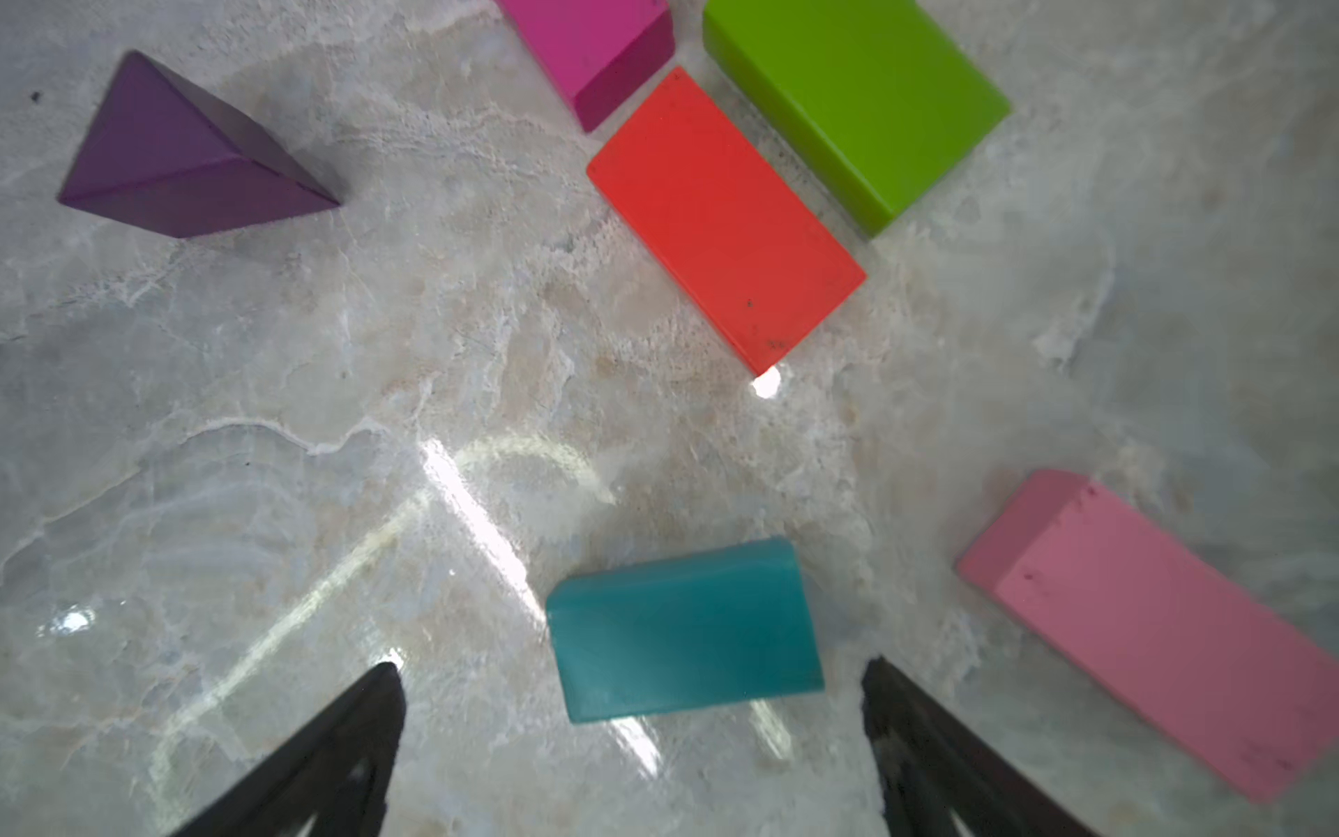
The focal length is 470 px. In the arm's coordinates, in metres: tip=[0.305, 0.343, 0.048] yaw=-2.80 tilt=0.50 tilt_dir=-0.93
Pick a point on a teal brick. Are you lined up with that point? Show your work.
Teal brick: at (684, 628)
Going straight down, the gripper lands at: (653, 649)
Error right in the picture ~ 0.007 m
Error up in the picture ~ 0.006 m
Picture right, in the arm's axes = (cos(yaw), sin(yaw)) = (cos(-2.80), sin(-2.80)) = (-0.942, -0.335)
Picture up, in the arm's axes = (-sin(yaw), cos(yaw)) = (0.335, -0.942)
Move = error right * picture right + error up * picture up = 0.007 * (-0.942, -0.335) + 0.006 * (0.335, -0.942) = (-0.005, -0.008) m
New position = tip + move = (0.305, 0.343) + (-0.005, -0.008) = (0.300, 0.335) m
Length of the move = sqrt((-0.005)**2 + (-0.008)**2) = 0.009 m
Lined up (within 0.02 m)? 0.009 < 0.02, so yes
